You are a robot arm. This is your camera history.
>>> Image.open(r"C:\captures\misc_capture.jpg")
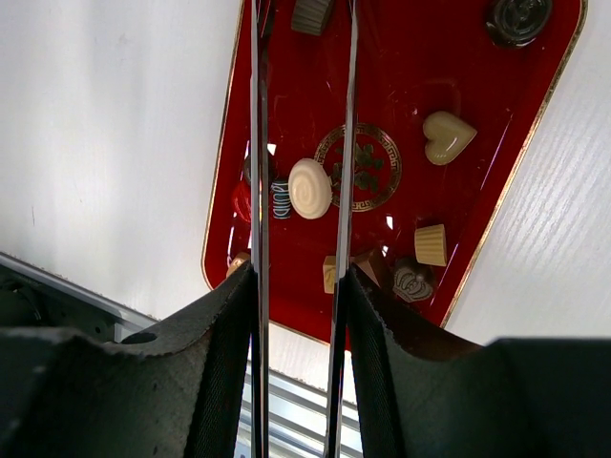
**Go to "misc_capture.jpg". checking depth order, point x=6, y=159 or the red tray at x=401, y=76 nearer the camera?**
It's the red tray at x=401, y=76.

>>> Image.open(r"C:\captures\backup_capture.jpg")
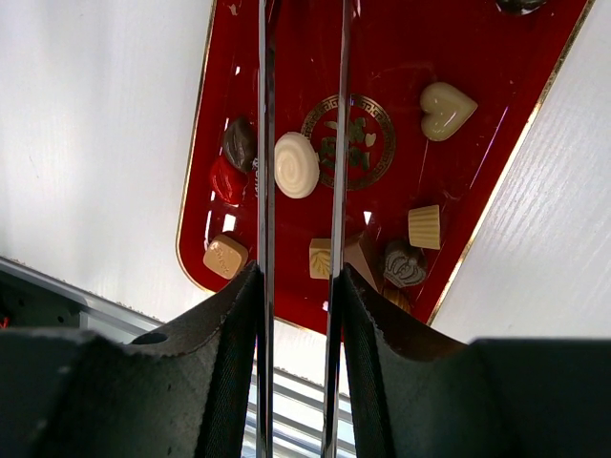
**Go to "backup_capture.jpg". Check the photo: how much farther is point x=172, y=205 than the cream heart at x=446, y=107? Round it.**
Point x=172, y=205 is farther by 7 cm.

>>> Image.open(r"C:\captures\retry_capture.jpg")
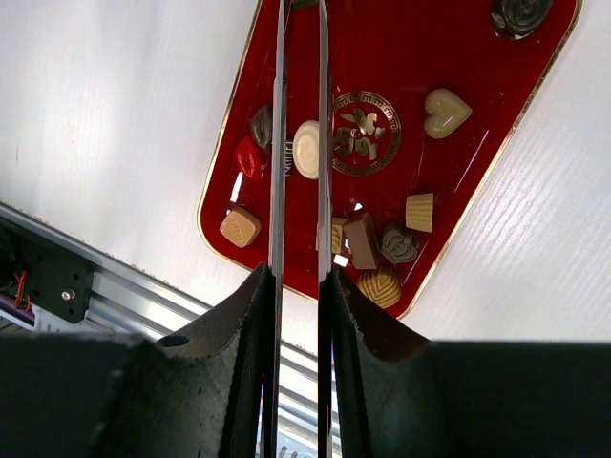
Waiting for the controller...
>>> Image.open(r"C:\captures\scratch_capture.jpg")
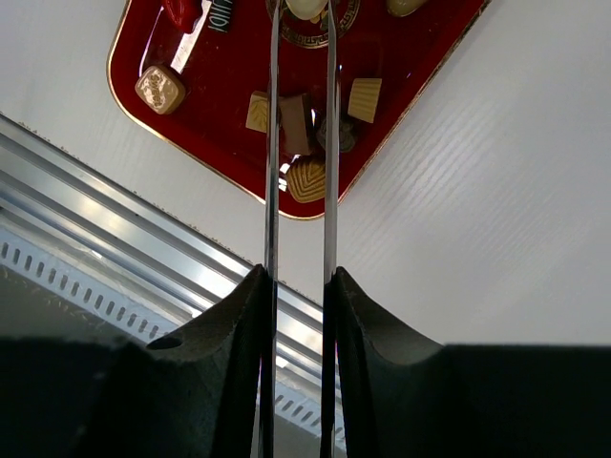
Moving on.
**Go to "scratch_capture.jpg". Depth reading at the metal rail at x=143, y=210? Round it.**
Somewhere near 29 cm.

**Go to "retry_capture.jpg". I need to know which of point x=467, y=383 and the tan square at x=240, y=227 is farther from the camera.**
The tan square at x=240, y=227, by depth.

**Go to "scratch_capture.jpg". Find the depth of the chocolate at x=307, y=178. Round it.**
The chocolate at x=307, y=178 sits about 24 cm away.

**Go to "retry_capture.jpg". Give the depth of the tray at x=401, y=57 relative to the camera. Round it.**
It's 23 cm away.

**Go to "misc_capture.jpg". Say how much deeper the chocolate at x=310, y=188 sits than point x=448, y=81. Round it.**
I'd say 3 cm.

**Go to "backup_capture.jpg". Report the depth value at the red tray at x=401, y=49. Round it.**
Somewhere near 19 cm.

